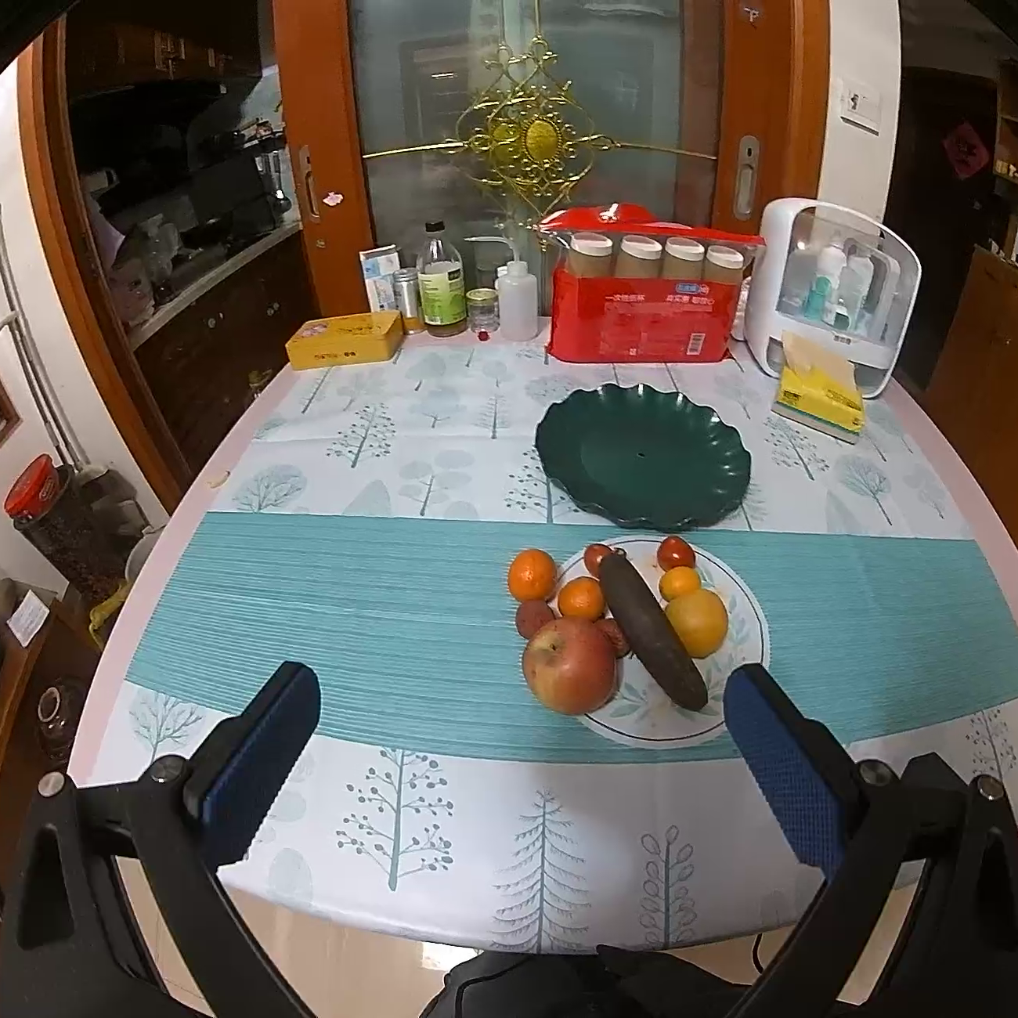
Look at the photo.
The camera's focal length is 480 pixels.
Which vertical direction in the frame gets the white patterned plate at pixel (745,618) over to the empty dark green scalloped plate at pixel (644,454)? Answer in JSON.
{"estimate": "up"}
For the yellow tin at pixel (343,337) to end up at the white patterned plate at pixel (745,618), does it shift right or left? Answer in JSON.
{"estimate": "right"}
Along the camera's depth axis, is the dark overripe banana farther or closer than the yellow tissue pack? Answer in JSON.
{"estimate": "closer"}
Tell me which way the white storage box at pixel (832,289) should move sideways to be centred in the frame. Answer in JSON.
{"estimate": "left"}
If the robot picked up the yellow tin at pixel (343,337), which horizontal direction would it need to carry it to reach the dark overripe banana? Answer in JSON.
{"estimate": "right"}
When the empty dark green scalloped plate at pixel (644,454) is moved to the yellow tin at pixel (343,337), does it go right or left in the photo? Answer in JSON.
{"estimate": "left"}
